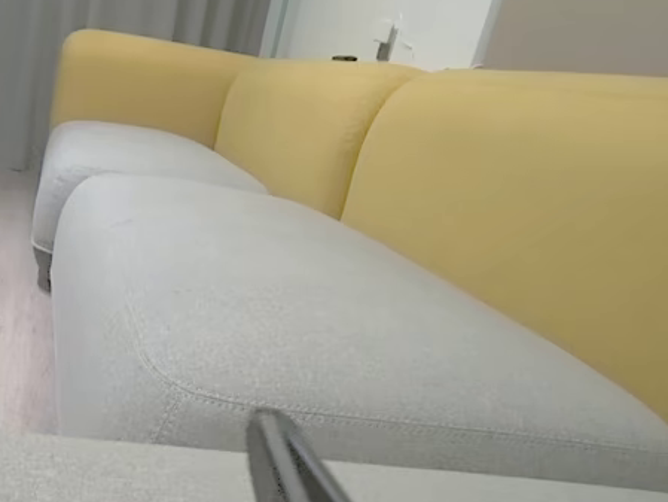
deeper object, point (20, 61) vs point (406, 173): point (20, 61)
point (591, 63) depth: 5.4 ft
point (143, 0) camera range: 11.0 ft
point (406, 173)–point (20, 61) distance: 7.8 ft
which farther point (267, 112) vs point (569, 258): point (267, 112)
